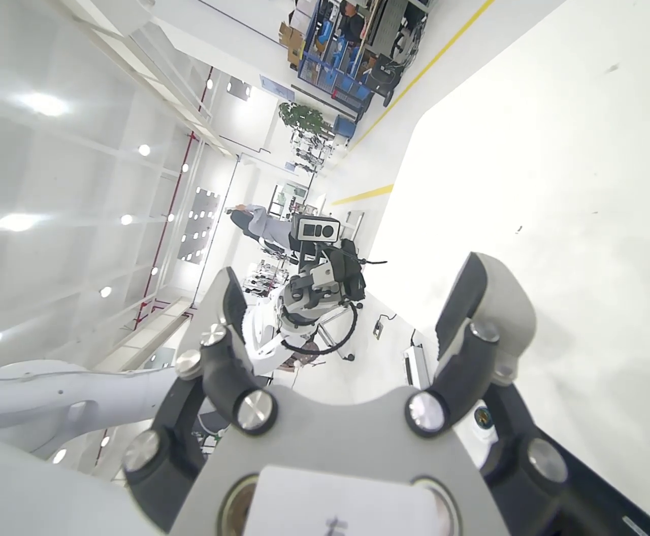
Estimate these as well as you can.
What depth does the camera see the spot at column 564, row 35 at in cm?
33.9 cm
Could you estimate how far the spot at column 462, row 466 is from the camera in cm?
5.1 cm
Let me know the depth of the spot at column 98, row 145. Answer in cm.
408.7 cm
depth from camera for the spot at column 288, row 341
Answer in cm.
33.1 cm
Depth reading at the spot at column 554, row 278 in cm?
25.8 cm
